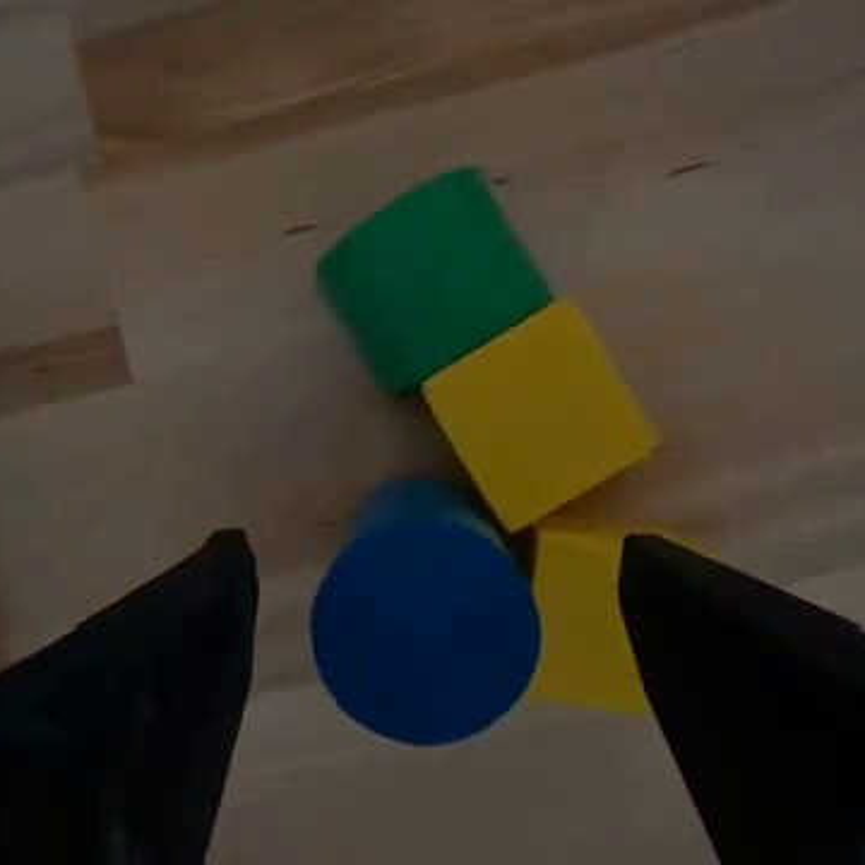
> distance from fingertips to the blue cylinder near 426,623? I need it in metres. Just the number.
0.012
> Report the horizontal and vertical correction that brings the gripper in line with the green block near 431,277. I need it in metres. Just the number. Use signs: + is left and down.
(0.002, -0.037)
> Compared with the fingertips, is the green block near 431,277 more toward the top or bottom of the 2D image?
top
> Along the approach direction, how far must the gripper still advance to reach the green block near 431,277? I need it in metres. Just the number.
0.032
